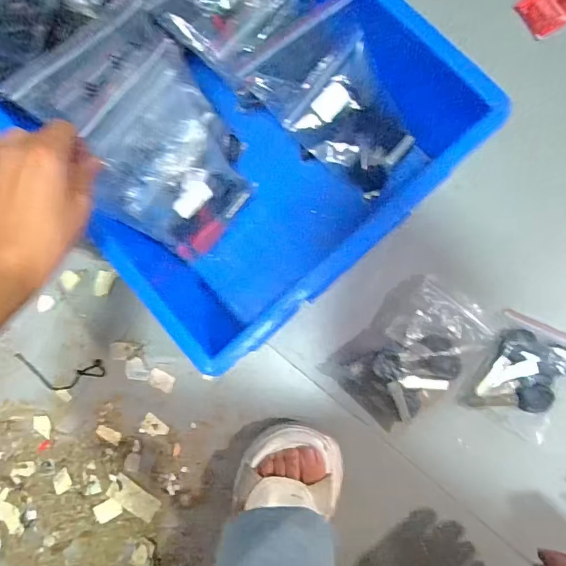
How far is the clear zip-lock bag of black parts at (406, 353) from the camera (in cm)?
42.9
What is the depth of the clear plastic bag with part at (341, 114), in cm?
41.7
